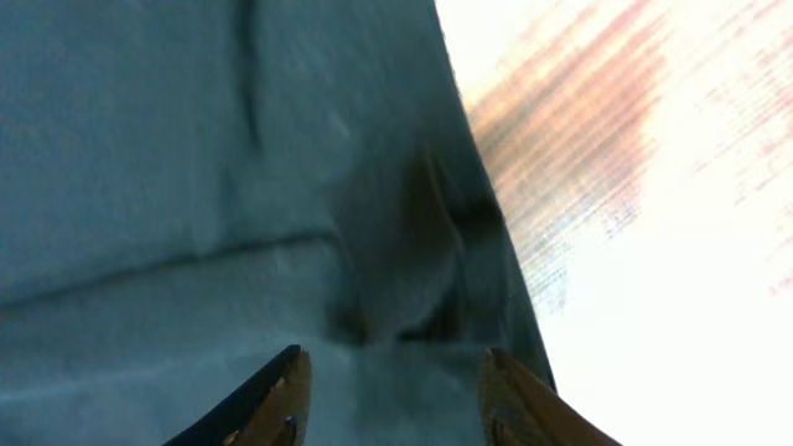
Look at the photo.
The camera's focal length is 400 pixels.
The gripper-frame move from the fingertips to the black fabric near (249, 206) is 5.2 centimeters left, 1.5 centimeters up and 6.3 centimeters forward.
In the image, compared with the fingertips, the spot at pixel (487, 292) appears higher.
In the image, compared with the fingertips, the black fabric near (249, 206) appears higher.
